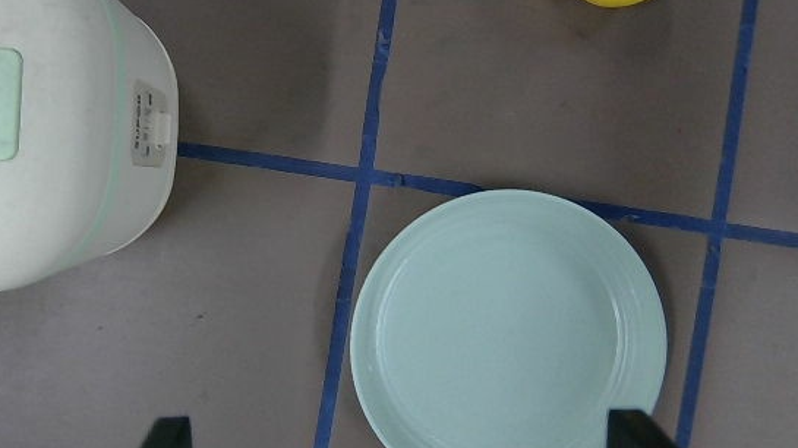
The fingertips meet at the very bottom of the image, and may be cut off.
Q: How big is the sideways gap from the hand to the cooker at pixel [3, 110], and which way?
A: 14.8 centimeters left
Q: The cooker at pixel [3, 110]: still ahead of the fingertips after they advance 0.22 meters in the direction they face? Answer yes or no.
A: No
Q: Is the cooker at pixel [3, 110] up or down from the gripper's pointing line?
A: Up
